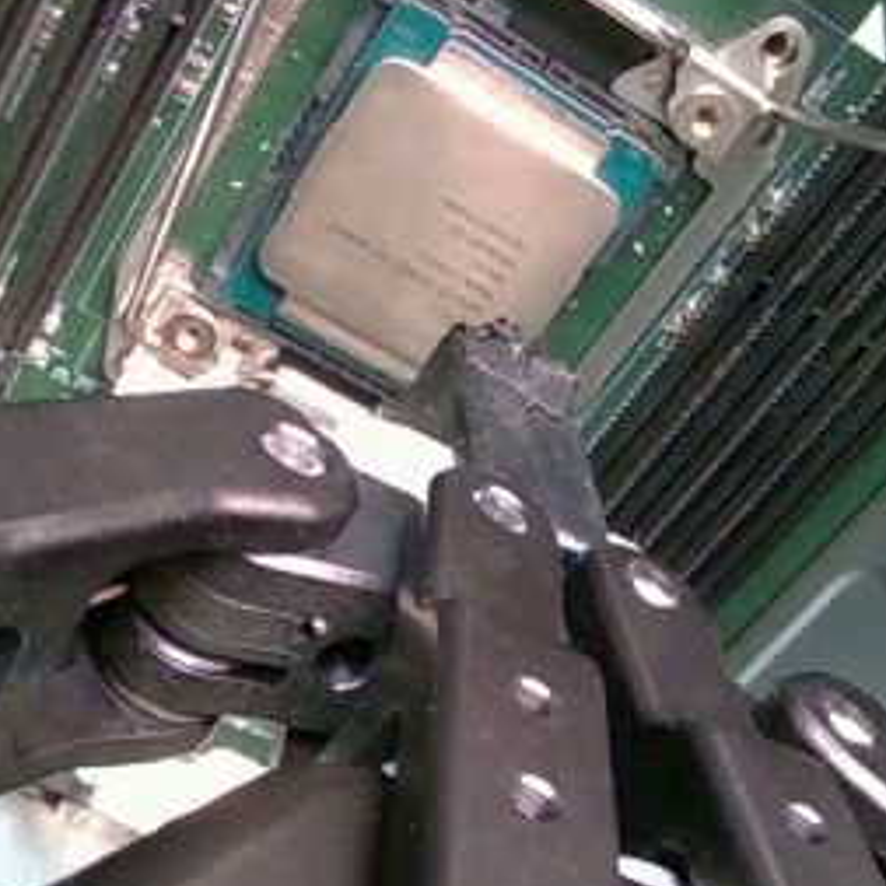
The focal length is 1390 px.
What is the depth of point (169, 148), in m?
0.21
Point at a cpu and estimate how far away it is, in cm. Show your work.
Position in the image: (453, 201)
Edges: (372, 364), (545, 67)
Size in the image = sqrt((545 - 372)**2 + (364 - 67)**2) = 344 px
Actual size ~ 5.1 cm
Distance from the camera = focal length * actual size / size in the image = 1390 * 5.1 / 344 = 20.6 cm
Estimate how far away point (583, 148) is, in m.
0.20
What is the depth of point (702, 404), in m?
0.23
